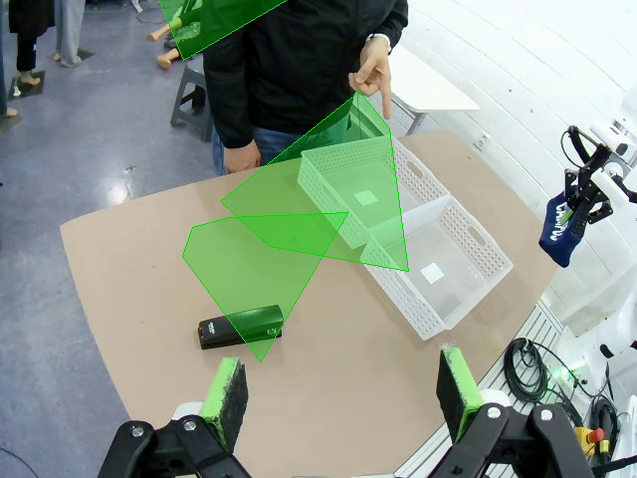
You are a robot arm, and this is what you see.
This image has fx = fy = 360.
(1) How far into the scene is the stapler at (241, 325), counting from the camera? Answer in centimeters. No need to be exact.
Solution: 47
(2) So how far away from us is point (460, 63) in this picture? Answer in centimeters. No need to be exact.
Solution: 179
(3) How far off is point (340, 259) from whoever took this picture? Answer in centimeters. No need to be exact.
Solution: 65
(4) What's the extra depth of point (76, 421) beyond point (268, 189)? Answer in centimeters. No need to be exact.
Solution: 27
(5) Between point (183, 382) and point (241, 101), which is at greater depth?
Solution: point (241, 101)
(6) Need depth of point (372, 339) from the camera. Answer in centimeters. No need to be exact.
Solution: 58
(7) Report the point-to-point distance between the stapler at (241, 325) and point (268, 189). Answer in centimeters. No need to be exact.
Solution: 31
